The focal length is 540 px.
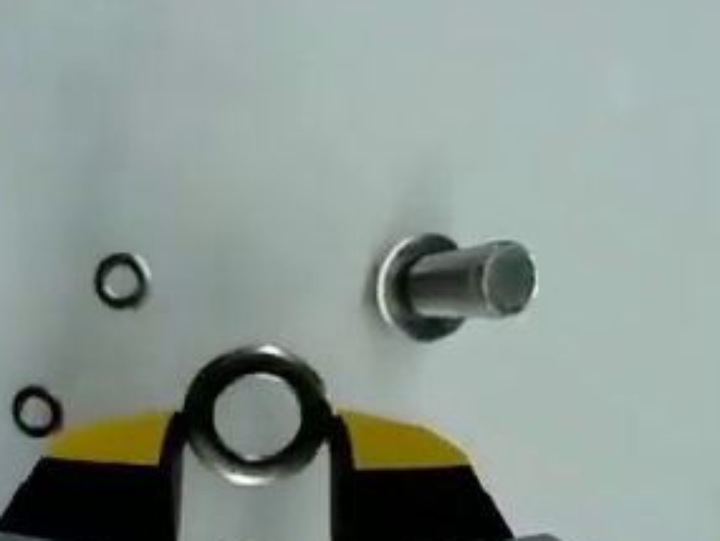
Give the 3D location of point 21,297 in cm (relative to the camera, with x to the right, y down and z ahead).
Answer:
(-11.2, 1.3, 15.5)

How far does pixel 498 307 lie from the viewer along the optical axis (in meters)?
0.127

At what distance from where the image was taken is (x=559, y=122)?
214mm

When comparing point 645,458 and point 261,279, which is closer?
point 261,279

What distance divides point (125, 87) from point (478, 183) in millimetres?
136

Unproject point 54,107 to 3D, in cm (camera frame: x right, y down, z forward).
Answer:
(-10.7, -5.6, 16.1)

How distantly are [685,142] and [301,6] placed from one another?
20.4cm

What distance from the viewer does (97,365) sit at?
0.530 feet

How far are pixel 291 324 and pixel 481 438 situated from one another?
86 millimetres

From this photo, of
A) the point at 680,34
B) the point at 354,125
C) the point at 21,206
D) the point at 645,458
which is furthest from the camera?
the point at 680,34

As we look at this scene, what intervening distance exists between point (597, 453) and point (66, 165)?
0.243 meters

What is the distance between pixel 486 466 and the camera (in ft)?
0.645

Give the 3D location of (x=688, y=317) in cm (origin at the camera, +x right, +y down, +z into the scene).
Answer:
(16.4, 2.9, 23.0)

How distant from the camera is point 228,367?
13.0 cm

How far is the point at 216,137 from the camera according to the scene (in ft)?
0.576

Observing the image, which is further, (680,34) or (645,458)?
(680,34)

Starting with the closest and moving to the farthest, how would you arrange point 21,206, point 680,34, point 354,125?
point 21,206
point 354,125
point 680,34

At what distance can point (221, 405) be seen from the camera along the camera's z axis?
0.172 m

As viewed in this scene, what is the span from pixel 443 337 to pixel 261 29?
0.420 ft

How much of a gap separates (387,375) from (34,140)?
0.494 ft

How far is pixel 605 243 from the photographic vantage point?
216 mm

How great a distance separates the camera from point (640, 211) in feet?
0.733

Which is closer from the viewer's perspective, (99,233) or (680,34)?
(99,233)
